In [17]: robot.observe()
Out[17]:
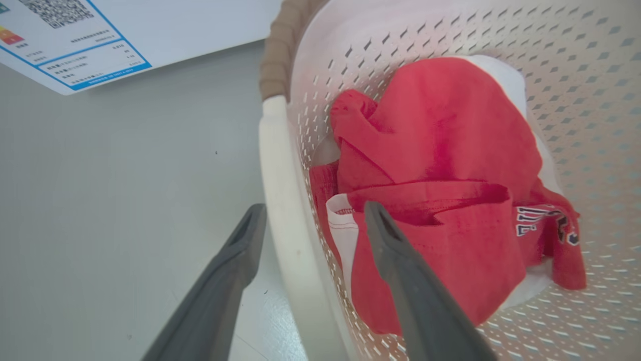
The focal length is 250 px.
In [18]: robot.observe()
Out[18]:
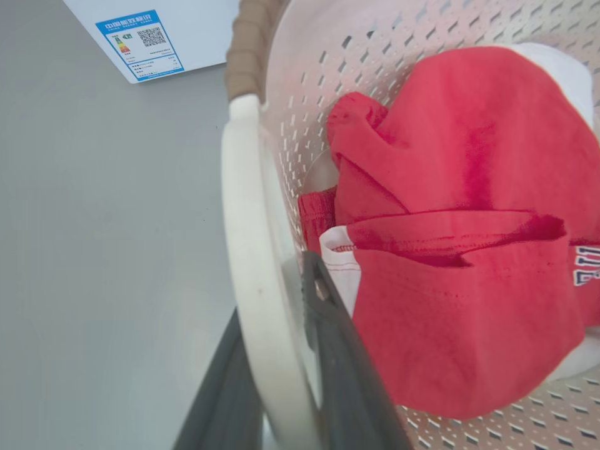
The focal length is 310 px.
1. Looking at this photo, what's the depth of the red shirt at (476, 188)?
182 mm
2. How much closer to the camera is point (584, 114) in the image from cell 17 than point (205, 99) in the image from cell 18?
265 mm
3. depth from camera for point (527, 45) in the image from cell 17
196 mm
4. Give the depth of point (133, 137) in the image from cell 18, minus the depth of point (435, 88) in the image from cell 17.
287 mm
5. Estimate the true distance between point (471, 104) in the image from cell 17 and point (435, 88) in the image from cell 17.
27 mm
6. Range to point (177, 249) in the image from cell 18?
437 mm
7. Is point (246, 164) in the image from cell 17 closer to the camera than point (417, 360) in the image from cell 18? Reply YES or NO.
NO
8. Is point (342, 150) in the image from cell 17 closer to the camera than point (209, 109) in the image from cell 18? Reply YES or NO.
YES
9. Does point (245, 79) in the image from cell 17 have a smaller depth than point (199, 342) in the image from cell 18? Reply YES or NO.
YES
